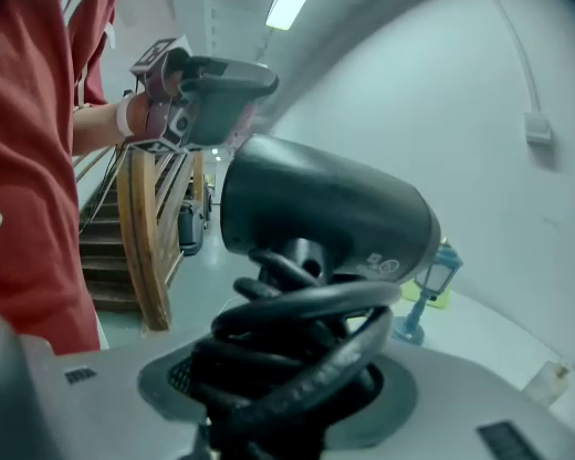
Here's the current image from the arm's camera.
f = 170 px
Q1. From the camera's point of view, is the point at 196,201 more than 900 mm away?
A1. yes

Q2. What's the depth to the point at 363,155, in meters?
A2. The depth is 0.971 m.

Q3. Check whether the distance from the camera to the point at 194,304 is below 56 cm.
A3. no

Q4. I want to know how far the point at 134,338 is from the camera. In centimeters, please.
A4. Roughly 67.1 cm from the viewpoint.

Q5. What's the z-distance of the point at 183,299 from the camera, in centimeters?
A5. 114.7 cm from the camera.

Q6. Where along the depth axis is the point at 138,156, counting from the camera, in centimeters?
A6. The camera is 59.2 cm from the point at 138,156.

